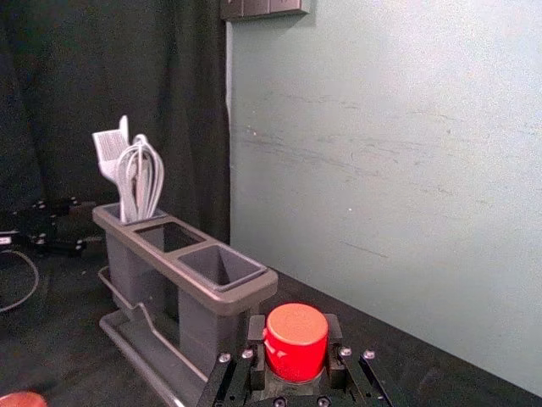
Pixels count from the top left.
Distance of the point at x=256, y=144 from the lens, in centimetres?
95.5 cm.
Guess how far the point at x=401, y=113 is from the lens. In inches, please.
26.8 in.
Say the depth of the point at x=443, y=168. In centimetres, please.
65.2 cm.
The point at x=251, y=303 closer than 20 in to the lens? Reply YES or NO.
YES.
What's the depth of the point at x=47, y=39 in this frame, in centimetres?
72.7 cm.
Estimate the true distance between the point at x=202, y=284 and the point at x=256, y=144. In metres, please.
0.747 m.
